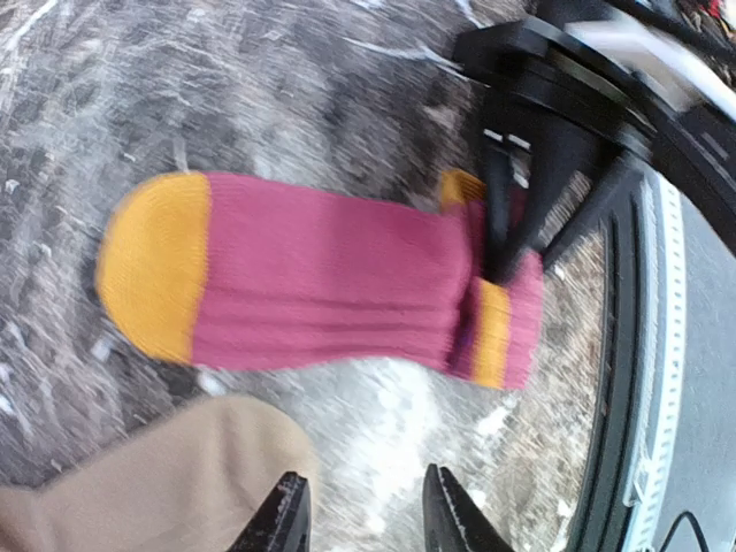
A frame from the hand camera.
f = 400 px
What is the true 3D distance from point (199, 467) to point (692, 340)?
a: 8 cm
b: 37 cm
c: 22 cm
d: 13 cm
b

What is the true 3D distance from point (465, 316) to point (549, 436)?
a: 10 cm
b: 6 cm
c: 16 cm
a

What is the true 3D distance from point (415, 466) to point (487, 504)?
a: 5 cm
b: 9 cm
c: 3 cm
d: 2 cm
a

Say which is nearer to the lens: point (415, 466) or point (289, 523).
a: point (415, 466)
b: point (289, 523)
b

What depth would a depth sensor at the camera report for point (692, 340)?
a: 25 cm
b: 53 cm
a

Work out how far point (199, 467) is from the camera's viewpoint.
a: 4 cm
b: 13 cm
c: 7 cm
b

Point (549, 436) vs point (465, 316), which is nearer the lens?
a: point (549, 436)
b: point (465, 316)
b

